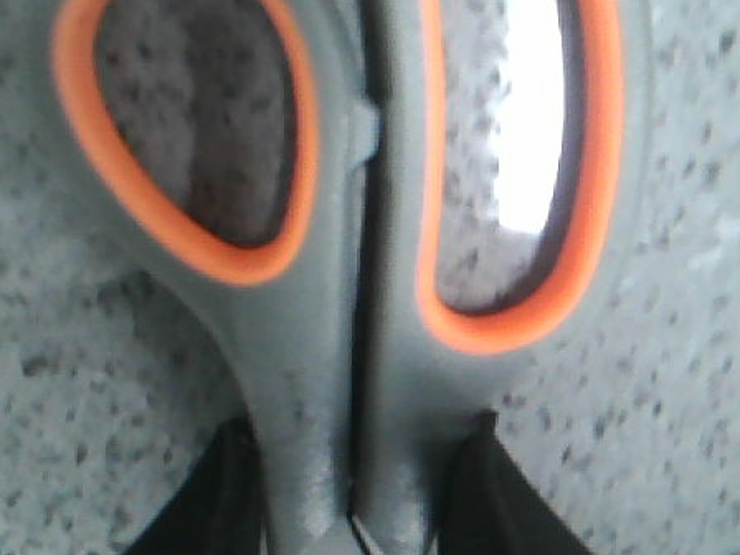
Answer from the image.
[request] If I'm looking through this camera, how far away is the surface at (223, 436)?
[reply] Looks like 0.106 m.
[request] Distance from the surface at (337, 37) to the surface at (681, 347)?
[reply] ~0.067 m
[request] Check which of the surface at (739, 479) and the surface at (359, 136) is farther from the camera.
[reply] The surface at (739, 479) is further away.
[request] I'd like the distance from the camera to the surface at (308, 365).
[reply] 0.103 m or so.
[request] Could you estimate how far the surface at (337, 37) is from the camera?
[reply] 0.096 m or so.
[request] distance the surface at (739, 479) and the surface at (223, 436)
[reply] 0.078 m or so.
